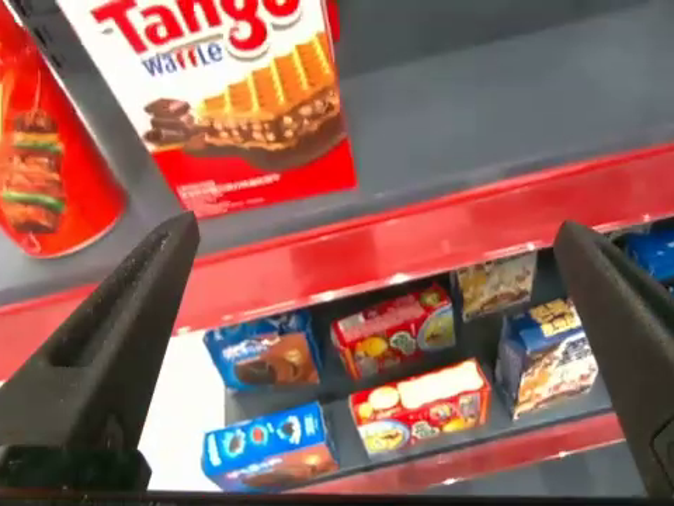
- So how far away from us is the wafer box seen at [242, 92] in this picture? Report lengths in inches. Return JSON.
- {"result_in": 7.6}
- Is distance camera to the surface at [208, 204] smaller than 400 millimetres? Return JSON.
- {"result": true}
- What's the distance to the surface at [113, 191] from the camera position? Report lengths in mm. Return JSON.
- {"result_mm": 252}
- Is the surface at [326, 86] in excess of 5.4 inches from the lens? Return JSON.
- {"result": true}
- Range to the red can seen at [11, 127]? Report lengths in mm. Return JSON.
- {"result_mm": 201}
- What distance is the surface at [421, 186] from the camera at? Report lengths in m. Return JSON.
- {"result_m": 0.229}
